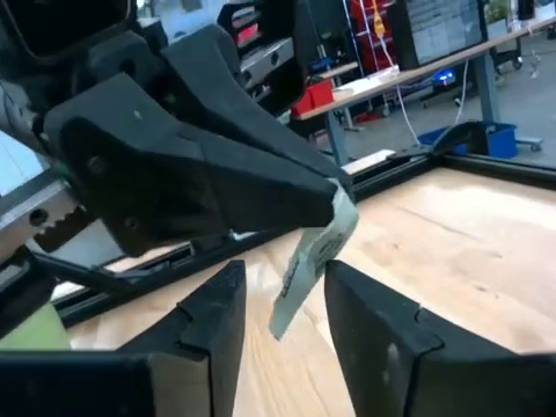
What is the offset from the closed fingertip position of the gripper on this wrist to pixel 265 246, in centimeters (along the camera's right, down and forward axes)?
(-1.9, 3.4, 41.4)

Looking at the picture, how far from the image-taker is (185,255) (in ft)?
1.764

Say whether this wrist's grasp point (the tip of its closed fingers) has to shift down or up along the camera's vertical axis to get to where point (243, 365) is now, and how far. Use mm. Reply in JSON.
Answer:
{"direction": "down", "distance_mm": 116}

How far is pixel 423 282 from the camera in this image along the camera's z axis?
0.350 metres

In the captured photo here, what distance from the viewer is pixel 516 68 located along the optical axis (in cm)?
434.6

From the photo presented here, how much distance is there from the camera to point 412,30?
6.941 ft

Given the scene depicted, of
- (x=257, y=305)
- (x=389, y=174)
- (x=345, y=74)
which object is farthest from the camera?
(x=345, y=74)

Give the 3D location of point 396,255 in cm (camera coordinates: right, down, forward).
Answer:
(12.3, 4.9, 40.3)

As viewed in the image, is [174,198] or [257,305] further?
[257,305]

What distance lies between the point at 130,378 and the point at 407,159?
0.622 metres

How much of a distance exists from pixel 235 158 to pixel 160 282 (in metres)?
0.441

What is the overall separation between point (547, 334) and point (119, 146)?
292mm

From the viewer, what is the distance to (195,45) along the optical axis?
127 mm

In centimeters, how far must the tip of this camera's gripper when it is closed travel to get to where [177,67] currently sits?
7.5

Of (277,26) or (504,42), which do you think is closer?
(277,26)

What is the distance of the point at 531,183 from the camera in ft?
1.467

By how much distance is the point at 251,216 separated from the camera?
11.0 cm

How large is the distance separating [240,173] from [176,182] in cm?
2.4

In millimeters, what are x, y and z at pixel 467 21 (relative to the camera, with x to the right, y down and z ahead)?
(1057, -1050, 2182)

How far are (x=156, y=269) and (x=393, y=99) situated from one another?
4029 millimetres

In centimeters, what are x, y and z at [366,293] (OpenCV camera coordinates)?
(1.9, 1.8, 8.3)

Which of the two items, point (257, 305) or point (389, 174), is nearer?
point (257, 305)

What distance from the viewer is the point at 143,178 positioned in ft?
0.383

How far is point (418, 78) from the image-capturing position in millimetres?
2150

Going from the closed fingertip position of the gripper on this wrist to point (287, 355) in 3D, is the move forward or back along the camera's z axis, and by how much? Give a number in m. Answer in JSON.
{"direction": "forward", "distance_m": 0.206}

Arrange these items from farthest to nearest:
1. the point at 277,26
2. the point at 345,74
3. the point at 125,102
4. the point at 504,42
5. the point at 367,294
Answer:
the point at 345,74
the point at 504,42
the point at 277,26
the point at 125,102
the point at 367,294

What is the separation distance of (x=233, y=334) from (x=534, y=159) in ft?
9.169
